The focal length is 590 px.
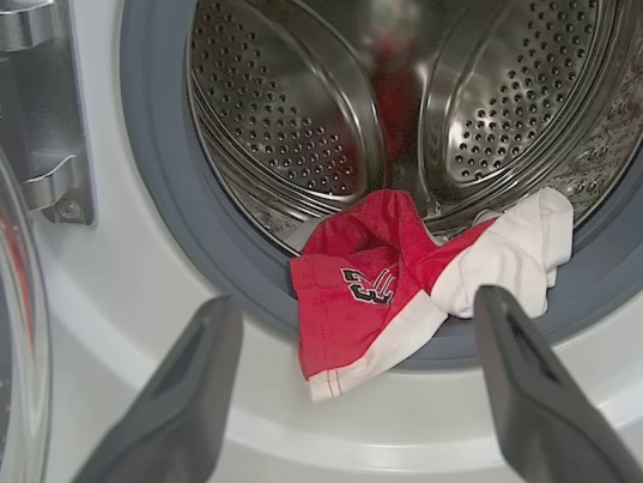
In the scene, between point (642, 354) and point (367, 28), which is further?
point (367, 28)

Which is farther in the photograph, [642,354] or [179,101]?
[642,354]

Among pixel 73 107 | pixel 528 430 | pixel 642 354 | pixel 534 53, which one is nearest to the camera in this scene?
pixel 528 430

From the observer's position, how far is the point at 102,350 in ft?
1.117

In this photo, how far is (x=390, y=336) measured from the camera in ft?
1.150

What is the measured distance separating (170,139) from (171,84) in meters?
0.028

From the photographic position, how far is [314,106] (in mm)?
598

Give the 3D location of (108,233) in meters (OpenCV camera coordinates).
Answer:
(-0.110, -0.005, 0.314)

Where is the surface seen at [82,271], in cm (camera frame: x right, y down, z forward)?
(-12.7, 1.5, 32.5)

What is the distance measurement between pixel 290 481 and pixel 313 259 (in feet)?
0.480

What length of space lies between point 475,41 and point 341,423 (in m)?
0.379

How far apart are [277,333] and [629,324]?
21.4 centimetres

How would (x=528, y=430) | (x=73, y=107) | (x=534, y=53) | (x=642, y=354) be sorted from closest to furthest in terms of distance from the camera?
1. (x=528, y=430)
2. (x=73, y=107)
3. (x=642, y=354)
4. (x=534, y=53)

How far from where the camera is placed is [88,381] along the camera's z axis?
349 mm

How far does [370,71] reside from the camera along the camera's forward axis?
58.7cm

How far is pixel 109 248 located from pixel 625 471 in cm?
29.3

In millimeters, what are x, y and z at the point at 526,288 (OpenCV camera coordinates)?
(126, 29, 359)

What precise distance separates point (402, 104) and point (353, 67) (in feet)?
0.212

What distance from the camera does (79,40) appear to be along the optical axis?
0.856 ft

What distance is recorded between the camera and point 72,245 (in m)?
0.318

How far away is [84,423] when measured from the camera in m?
0.368

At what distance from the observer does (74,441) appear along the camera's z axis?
14.83 inches

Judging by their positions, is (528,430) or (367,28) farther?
(367,28)
